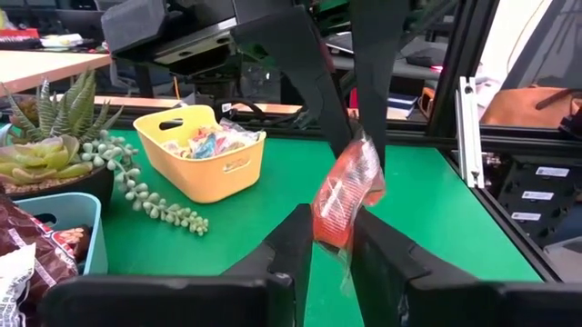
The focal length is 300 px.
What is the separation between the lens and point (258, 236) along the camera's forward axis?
268 mm

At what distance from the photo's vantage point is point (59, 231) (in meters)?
0.221

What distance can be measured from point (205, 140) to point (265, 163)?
8.8 cm

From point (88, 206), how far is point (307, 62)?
20.0 cm

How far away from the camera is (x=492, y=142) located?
1.461 ft

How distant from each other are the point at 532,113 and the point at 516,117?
0.041 m

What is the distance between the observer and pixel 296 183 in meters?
0.350

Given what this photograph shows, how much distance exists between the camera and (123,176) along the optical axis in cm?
27.2

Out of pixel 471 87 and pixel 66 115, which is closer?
pixel 66 115

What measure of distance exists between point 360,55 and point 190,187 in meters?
0.231

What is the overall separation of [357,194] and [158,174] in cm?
31.2

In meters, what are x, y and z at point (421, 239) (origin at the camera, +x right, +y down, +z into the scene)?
(0.119, 0.068, 0.272)

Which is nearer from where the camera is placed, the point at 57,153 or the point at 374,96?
the point at 374,96

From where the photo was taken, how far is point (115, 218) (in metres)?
0.283

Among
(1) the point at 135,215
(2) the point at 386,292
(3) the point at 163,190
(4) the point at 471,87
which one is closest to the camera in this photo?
(2) the point at 386,292

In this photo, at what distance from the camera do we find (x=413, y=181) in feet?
1.193

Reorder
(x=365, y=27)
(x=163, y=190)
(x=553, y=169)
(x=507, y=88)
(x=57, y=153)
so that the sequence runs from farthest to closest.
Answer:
(x=507, y=88) → (x=553, y=169) → (x=163, y=190) → (x=57, y=153) → (x=365, y=27)

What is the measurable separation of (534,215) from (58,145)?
2.129ft

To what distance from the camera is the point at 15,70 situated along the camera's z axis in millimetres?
663

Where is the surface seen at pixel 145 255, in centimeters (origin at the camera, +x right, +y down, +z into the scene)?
(-12.4, 7.4, 24.3)

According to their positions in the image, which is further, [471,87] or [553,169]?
[553,169]

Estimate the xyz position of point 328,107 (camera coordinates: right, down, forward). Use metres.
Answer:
(0.014, -0.023, 0.114)

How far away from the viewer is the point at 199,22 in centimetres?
12.8
